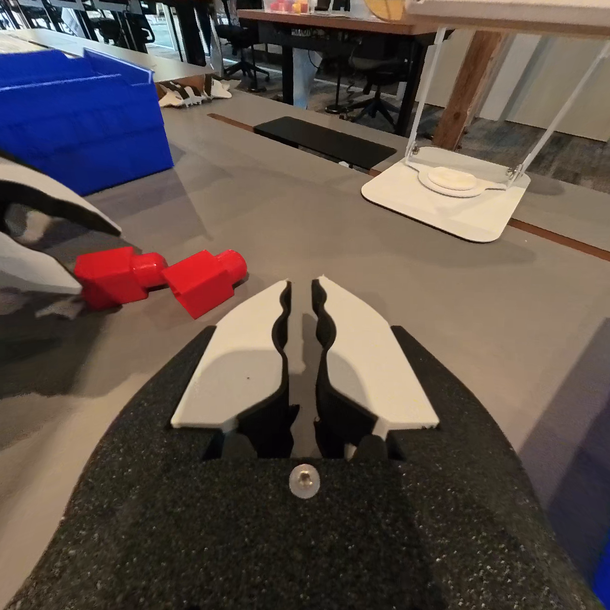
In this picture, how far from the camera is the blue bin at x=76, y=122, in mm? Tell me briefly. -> Along the camera's viewing axis, the blue bin at x=76, y=122 is 265 millimetres out.
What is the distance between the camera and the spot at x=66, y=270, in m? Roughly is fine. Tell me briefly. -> The distance from the camera to the spot at x=66, y=270 is 0.16 metres.
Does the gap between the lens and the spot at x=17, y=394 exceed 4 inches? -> Yes
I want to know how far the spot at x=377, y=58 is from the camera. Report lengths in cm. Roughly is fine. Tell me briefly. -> In this image, the depth of the spot at x=377, y=58 is roughly 132 centimetres.
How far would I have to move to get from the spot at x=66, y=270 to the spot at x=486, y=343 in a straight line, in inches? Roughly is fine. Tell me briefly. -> Going straight from the spot at x=66, y=270 to the spot at x=486, y=343 covers 11 inches.
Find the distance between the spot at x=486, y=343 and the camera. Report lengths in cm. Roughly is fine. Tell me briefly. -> From the viewpoint of this photo, the spot at x=486, y=343 is 19 centimetres away.
